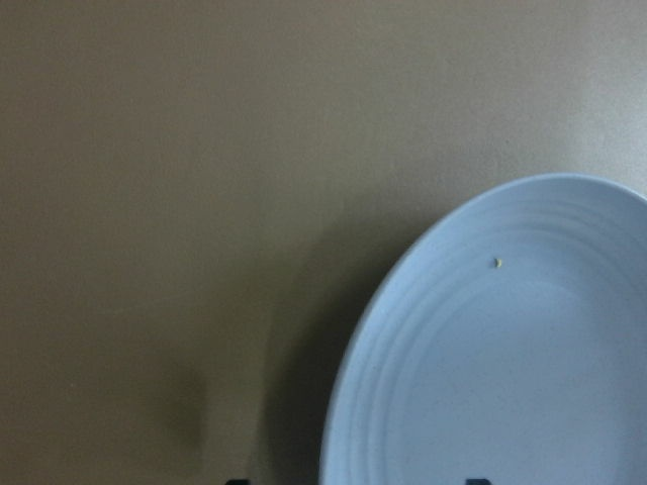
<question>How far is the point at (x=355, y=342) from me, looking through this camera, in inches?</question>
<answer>7 inches.</answer>
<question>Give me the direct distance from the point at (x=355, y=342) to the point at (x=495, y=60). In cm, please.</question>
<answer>15 centimetres.</answer>
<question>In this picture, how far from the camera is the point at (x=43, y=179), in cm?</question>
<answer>16 centimetres.</answer>
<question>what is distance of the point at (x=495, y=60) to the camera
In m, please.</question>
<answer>0.22 metres.</answer>
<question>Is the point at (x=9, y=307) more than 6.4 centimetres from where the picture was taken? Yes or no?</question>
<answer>Yes.</answer>
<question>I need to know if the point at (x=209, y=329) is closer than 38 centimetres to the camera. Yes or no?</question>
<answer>Yes.</answer>
